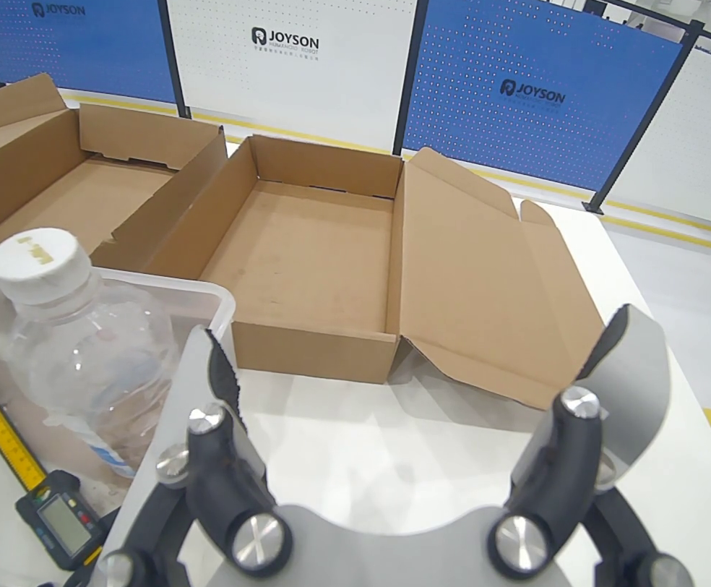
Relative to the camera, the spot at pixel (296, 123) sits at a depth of 2430 millimetres.
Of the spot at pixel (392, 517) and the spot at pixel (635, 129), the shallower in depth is the spot at pixel (392, 517).
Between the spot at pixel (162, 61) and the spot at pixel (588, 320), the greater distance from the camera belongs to the spot at pixel (162, 61).
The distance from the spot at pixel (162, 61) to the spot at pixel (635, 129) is 3021 millimetres.
